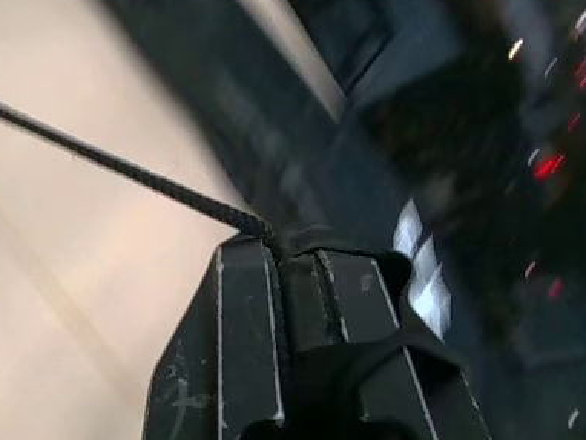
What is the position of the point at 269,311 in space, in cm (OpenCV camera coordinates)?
(-0.3, 1.1, 7.0)

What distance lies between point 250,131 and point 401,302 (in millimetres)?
366

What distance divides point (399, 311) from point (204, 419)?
0.027m

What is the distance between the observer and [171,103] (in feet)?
1.383

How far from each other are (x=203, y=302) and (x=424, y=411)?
0.027 meters

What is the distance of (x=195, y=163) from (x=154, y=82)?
64 mm

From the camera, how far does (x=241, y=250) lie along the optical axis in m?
0.080

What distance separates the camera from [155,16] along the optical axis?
402mm

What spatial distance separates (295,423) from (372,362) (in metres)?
0.011

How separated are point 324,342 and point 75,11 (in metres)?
0.371

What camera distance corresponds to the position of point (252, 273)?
0.248 ft

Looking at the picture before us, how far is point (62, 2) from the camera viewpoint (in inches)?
14.58

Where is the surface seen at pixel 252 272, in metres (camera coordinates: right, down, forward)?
(-0.005, 0.007, 0.076)

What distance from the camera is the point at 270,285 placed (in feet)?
0.245

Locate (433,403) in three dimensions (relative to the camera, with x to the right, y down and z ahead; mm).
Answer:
(14, 19, 64)

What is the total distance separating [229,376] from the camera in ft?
0.205

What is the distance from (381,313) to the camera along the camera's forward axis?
0.236 ft

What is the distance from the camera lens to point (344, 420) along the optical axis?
0.203 feet
